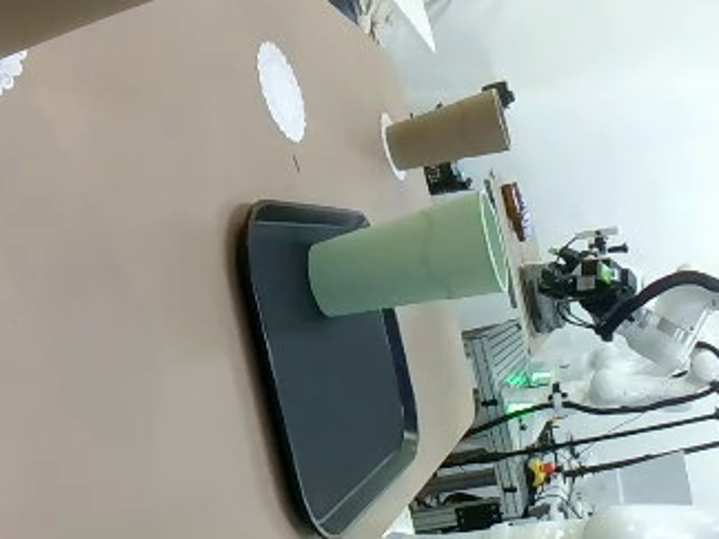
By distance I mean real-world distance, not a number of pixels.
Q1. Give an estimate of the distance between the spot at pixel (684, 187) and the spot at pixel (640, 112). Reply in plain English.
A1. The distance from the spot at pixel (684, 187) to the spot at pixel (640, 112) is 0.334m.

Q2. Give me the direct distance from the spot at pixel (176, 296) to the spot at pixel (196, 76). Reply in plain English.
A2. Between the spot at pixel (176, 296) and the spot at pixel (196, 76), the distance is 0.188m.

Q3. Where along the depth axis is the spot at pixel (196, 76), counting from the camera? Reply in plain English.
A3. The spot at pixel (196, 76) appears at a camera distance of 0.575m.

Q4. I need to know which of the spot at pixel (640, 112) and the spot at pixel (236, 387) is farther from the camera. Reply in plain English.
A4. In terms of distance to the camera, between the spot at pixel (640, 112) and the spot at pixel (236, 387) the larger belongs to the spot at pixel (640, 112).

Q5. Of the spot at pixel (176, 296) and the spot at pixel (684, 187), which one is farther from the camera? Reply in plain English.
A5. Given the spot at pixel (684, 187) and the spot at pixel (176, 296), the farther one from the lens is the spot at pixel (684, 187).

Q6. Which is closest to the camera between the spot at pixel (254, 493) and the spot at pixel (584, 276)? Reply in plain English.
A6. Out of the spot at pixel (254, 493) and the spot at pixel (584, 276), closest to the camera is the spot at pixel (254, 493).

